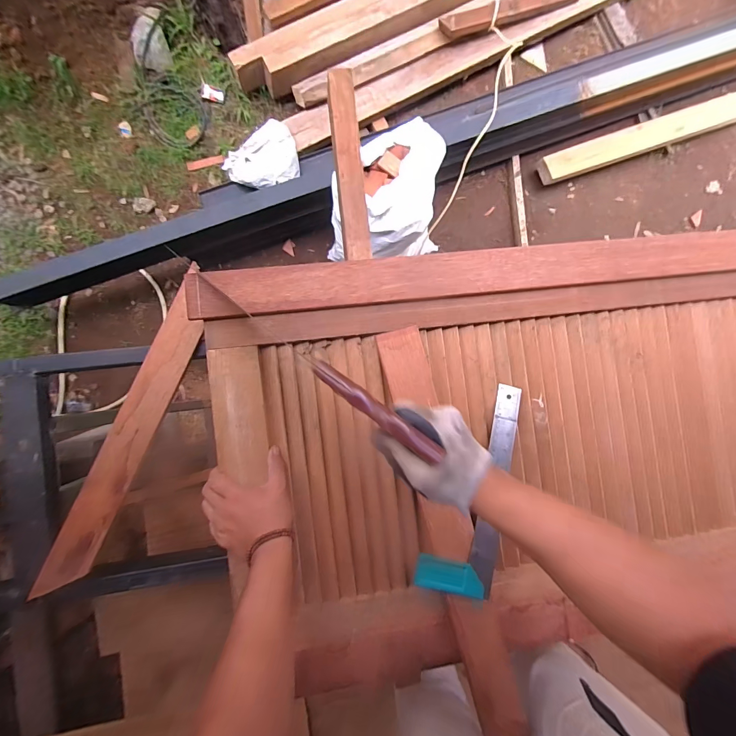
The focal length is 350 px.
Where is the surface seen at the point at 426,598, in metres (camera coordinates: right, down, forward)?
(0.084, 0.334, 0.509)

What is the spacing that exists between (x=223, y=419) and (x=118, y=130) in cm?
184.7

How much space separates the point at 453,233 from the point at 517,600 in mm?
1695

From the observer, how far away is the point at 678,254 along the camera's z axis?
56.4 cm

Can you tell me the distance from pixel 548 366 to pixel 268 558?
0.488 m

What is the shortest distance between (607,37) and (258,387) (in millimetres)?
2474

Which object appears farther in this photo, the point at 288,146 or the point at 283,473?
the point at 288,146

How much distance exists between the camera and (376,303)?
50.9 cm

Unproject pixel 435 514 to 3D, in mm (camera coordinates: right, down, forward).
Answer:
(96, 210, 502)

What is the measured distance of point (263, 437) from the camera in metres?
0.496

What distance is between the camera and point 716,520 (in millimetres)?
580

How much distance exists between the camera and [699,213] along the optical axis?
188.4 centimetres

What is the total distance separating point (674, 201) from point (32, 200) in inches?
125.55

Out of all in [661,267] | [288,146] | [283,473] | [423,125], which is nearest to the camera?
[283,473]

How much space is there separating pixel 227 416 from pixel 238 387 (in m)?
0.043

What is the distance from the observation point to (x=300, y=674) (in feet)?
1.532

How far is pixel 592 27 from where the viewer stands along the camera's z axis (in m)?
1.718

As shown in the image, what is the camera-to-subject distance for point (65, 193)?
159.2cm

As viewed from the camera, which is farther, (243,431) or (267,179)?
(267,179)

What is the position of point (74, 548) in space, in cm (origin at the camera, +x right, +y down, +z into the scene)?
(-44.2, 27.1, 52.7)

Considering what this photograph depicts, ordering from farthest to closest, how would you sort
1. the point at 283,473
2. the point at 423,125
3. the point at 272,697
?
1. the point at 423,125
2. the point at 283,473
3. the point at 272,697

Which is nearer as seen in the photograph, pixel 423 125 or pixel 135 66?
pixel 423 125

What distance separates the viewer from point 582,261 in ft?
1.787
